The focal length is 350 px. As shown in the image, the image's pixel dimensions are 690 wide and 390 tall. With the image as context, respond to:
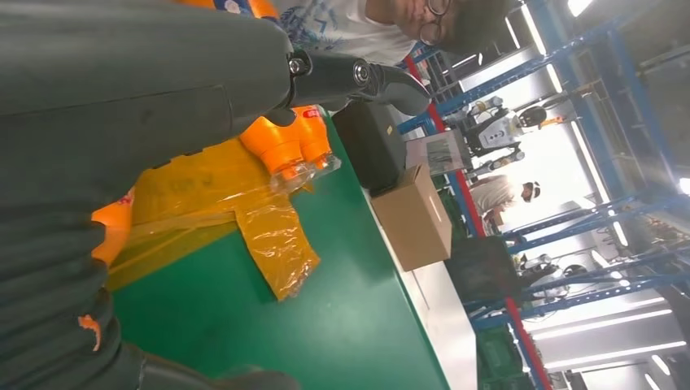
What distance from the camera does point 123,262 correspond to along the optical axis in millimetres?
272

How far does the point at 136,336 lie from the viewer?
10.24 inches
